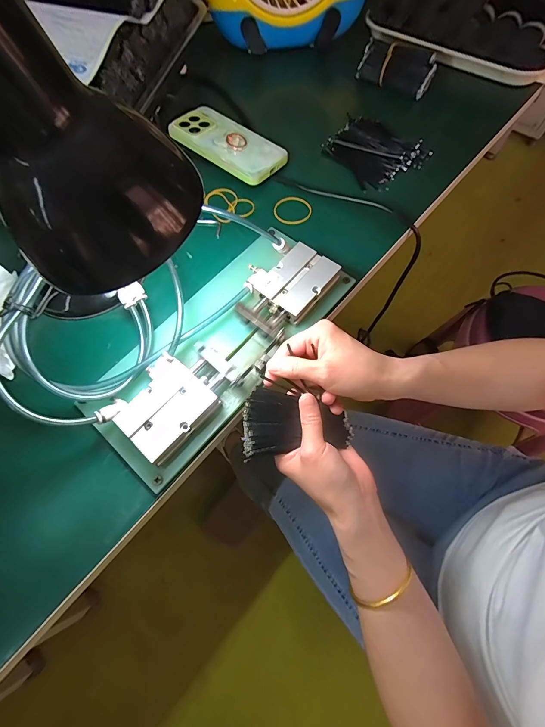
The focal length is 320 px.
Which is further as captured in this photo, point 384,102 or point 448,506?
point 384,102

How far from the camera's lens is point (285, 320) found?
1.072ft

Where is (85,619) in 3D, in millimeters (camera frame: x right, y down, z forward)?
(-489, 669, 850)

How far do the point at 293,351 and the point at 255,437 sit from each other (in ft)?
0.275

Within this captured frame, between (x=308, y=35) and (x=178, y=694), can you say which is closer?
(x=308, y=35)

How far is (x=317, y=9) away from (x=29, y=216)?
0.592 metres

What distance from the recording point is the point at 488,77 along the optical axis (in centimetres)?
48.6

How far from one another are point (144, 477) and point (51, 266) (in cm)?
17.8

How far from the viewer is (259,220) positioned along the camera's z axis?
1.301ft

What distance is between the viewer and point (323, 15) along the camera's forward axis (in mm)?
493

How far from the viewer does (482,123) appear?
55.2 centimetres

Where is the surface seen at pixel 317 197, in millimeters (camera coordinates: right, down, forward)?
(57, -206, 404)

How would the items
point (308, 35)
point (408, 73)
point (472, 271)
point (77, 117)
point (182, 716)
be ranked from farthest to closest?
1. point (472, 271)
2. point (182, 716)
3. point (308, 35)
4. point (408, 73)
5. point (77, 117)

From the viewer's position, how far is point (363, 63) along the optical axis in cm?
47.5

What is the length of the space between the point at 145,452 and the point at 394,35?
70.5 cm

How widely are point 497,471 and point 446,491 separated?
72mm

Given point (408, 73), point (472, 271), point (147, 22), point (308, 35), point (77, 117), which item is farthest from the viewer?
point (472, 271)

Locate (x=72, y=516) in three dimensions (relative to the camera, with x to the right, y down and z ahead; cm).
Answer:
(-27.2, 20.8, 44.1)

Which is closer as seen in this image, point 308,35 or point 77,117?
point 77,117

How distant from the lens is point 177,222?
0.645 feet

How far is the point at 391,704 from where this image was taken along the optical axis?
0.253 meters

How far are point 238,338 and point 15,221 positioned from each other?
7.51 inches

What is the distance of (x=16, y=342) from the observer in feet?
0.876
